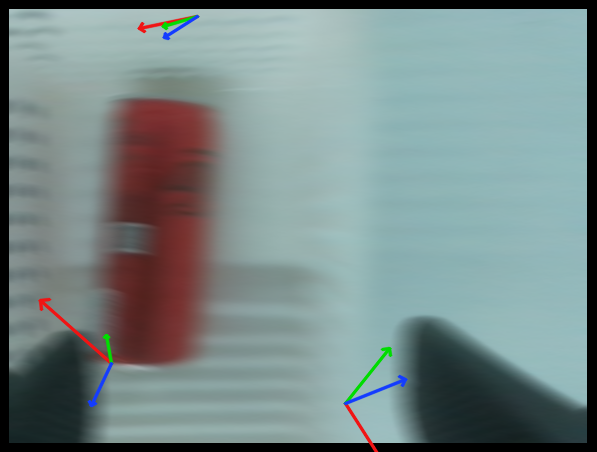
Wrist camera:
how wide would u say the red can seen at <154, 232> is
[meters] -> 0.05m.
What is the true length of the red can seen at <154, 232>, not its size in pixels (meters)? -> 0.13m.
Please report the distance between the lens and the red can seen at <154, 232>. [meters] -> 0.26m.
